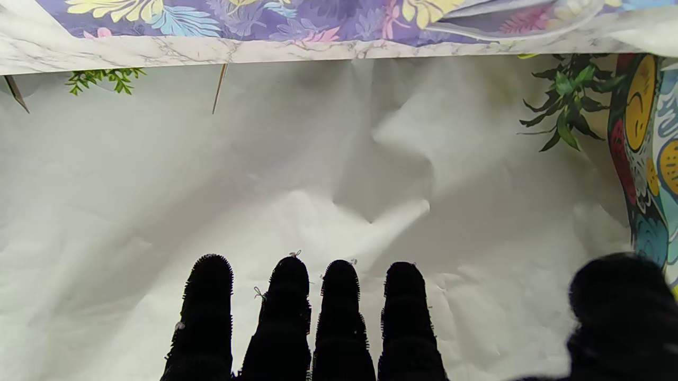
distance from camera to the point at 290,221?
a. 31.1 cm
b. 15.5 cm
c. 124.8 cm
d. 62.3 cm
d.
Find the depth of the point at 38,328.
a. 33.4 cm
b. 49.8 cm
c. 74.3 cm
b.
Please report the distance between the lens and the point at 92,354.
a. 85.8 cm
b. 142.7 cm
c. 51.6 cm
c.
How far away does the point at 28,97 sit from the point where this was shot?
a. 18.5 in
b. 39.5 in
a.
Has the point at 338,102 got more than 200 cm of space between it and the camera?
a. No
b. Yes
a.
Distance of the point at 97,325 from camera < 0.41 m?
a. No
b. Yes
a.
